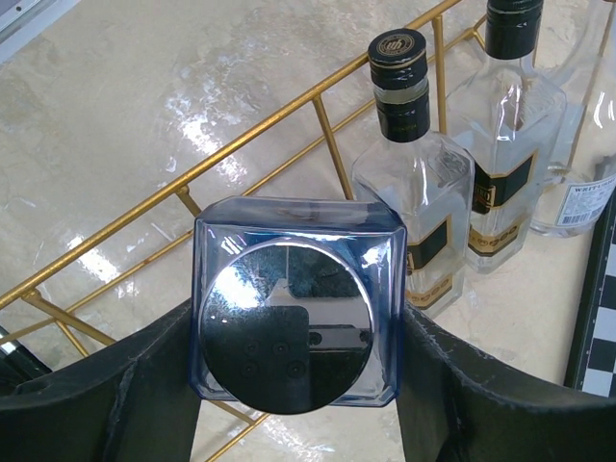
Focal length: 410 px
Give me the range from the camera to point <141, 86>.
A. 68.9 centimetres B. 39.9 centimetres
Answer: B
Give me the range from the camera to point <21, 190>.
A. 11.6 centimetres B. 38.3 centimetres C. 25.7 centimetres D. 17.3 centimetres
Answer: B
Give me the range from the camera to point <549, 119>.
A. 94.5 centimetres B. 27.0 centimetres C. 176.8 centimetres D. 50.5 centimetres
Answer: B
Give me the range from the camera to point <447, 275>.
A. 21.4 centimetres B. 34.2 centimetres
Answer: B
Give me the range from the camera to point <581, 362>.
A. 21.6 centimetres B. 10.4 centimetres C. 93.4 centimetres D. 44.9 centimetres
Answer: D
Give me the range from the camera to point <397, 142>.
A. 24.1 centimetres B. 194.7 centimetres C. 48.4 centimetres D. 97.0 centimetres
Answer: A
